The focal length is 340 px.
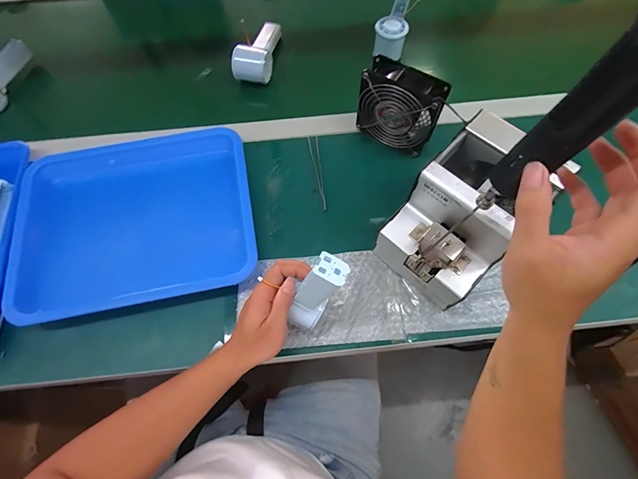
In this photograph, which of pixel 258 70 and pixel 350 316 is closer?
pixel 350 316

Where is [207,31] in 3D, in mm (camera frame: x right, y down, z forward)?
(-281, -523, 851)

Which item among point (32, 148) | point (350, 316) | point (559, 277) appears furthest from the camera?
point (32, 148)

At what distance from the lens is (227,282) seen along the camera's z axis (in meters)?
0.441

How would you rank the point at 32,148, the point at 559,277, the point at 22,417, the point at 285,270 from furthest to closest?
the point at 22,417 → the point at 32,148 → the point at 285,270 → the point at 559,277

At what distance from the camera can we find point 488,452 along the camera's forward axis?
29.4 cm

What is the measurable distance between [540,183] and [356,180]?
0.324m

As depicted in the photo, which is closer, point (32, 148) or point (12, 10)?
point (32, 148)

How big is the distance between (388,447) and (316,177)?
977mm

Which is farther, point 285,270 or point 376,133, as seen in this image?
point 376,133

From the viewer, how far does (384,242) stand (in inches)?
18.82

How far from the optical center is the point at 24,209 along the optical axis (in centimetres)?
51.7

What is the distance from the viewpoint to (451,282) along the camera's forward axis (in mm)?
390

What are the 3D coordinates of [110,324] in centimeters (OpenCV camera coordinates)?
(-27.8, 11.4, 45.1)

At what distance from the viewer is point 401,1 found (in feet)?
2.214

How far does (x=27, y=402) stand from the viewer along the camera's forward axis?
2.264 feet

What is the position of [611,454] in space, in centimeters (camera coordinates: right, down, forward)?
(89.0, 65.4, 102.5)

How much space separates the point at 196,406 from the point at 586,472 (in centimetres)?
131.2

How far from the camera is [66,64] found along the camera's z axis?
717 mm

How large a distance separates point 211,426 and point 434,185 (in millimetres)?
480

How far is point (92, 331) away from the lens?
0.449 meters

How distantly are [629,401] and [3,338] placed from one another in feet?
4.904

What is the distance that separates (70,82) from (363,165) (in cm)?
66.1
